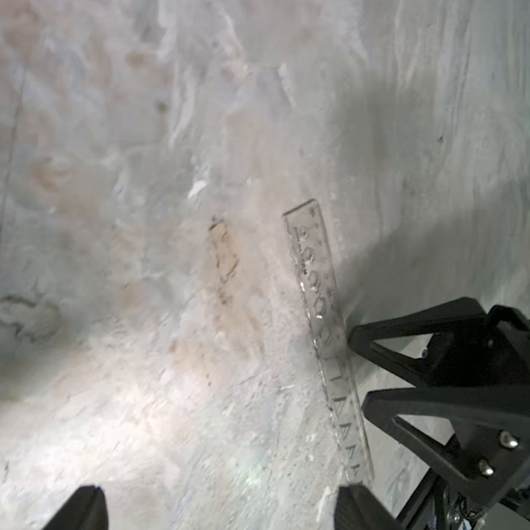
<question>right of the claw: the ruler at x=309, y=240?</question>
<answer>yes</answer>
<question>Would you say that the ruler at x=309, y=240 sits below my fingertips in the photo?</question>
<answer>no</answer>
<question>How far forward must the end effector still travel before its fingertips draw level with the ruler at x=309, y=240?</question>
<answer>0.143 meters</answer>
